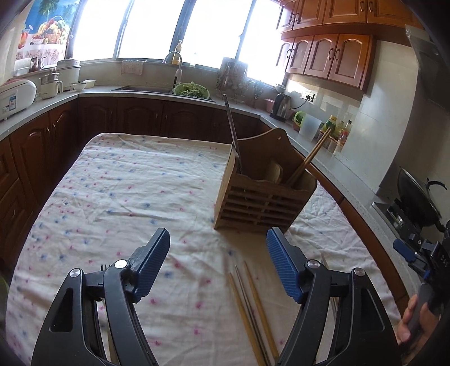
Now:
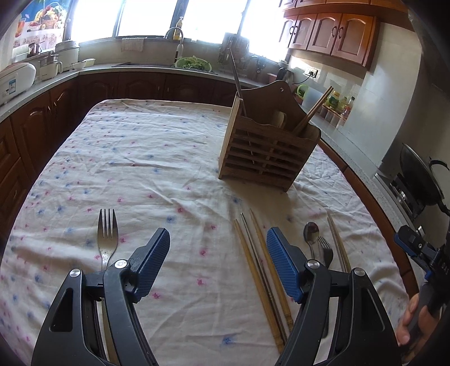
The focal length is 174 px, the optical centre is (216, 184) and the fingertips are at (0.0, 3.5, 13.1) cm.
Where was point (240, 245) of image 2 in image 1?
[233, 297]
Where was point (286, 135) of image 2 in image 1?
[281, 189]
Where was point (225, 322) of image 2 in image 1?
[218, 364]
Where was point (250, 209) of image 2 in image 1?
[244, 261]
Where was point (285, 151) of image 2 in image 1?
[280, 203]
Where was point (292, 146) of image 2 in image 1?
[287, 199]
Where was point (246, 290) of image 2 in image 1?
[238, 337]
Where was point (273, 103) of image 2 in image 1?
[270, 152]
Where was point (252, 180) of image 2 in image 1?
[246, 230]
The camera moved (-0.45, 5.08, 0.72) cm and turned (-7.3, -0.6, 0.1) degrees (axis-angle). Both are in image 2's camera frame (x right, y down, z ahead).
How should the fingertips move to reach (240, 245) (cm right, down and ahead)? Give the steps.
Same point in image 1: (233, 297)
Lens distortion: too large to triangulate
Depth: about 21.3 cm
Right of the camera: about 3.0 cm
Down from the camera: about 7.8 cm
Offset = (right, down, depth) - fingertips = (3.0, 7.8, 21.3) - (0.0, 3.5, 13.1) = (3.0, 4.3, 8.2) cm
Between the fingers? no
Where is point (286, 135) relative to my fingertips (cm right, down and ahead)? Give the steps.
Same point in image 1: (281, 189)
Lens distortion: too large to triangulate
Depth: about 24.3 cm
Right of the camera: about 10.6 cm
Down from the camera: about -7.6 cm
Offset = (right, down, depth) - fingertips = (10.6, -7.6, 24.3) - (0.0, 3.5, 13.1) = (10.6, -11.1, 11.2) cm
Between the fingers? no
